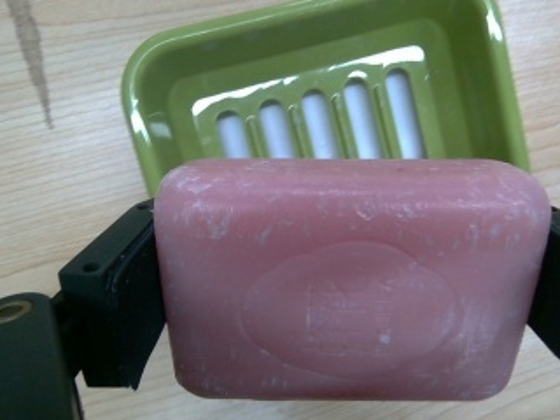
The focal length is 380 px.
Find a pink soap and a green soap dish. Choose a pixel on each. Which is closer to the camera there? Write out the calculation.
Pink soap: at (349, 266), depth ≈ 7.3 cm
Green soap dish: at (352, 79), depth ≈ 15.1 cm
Compare the depths: 7.3 < 15.1
Closer: pink soap
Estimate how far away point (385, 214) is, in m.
0.07
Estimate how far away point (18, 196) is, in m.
0.16
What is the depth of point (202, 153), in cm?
14.9
